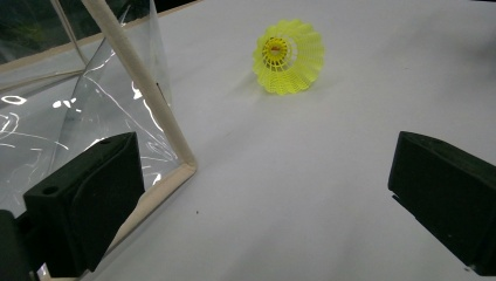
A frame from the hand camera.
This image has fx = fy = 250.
Measured across, the shuttlecock at (288, 54) comes to 6.4 cm.
The camera is separated from the shuttlecock at (288, 54) by 23.7 cm.
